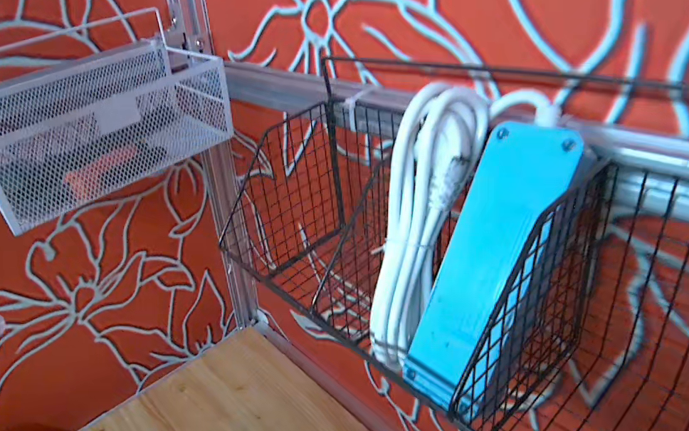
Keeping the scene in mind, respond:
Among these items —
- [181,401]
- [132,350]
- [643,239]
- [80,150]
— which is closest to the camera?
[643,239]

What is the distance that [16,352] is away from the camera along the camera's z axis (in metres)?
0.563

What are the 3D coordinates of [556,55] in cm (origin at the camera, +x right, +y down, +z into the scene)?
(12.7, -9.2, 33.8)

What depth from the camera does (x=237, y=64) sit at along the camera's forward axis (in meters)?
0.580

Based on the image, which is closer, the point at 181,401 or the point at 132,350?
the point at 181,401

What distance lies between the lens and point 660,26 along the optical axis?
0.297 metres

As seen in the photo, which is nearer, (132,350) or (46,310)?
(46,310)

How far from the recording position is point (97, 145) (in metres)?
0.422

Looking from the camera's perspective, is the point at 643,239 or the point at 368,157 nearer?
the point at 643,239

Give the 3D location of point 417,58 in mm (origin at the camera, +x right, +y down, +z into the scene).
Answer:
(52, -116, 410)

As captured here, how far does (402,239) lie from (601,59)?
0.149 meters

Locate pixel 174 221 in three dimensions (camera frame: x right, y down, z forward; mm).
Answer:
(-261, 9, 689)

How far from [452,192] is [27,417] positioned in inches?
25.57

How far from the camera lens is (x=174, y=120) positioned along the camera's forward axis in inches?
18.61

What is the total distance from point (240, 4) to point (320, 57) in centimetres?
13.6

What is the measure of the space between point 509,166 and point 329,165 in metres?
0.268

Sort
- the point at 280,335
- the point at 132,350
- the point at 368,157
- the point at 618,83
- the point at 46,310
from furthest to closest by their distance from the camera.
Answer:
the point at 280,335 → the point at 132,350 → the point at 46,310 → the point at 368,157 → the point at 618,83

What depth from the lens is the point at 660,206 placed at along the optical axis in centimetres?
29.4

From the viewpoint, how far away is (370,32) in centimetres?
43.3

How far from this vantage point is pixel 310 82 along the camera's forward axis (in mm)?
479

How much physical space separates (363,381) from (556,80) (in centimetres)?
43.7

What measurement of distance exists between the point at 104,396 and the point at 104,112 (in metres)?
0.465

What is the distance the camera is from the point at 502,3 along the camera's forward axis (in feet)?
1.147
